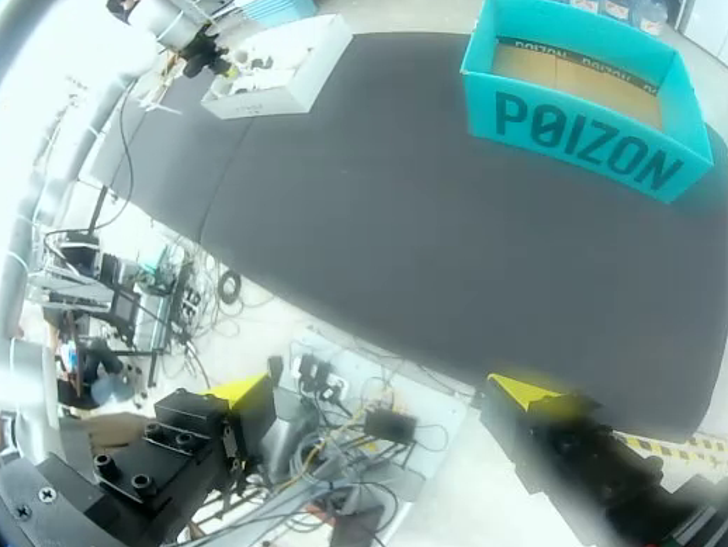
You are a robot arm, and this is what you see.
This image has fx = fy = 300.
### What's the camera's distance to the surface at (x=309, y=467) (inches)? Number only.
38.3

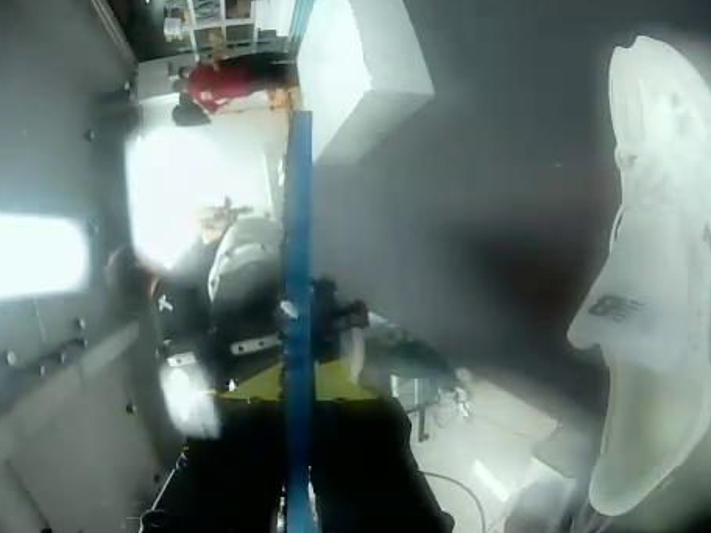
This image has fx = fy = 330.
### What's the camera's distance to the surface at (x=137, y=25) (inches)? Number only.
124.8

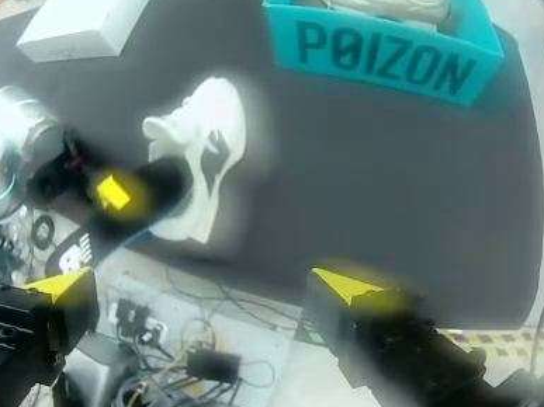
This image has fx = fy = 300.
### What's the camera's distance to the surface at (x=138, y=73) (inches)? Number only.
21.9

